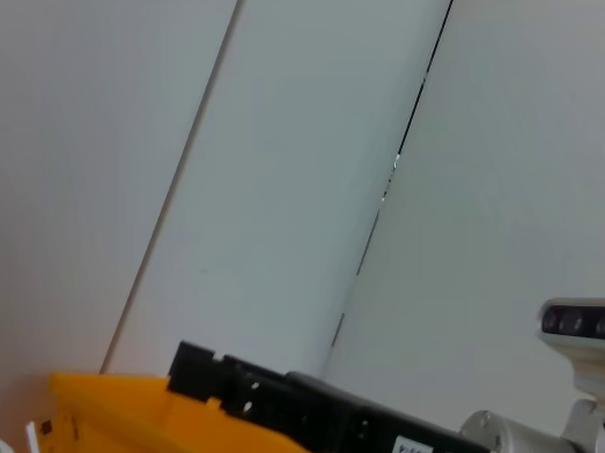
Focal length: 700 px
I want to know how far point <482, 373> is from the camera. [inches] 31.8 in.
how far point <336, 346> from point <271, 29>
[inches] 17.5 in.
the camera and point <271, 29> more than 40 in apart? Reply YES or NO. NO.
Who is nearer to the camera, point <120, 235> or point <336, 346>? Point <120, 235>.
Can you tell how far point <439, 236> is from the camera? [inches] 34.0 in.
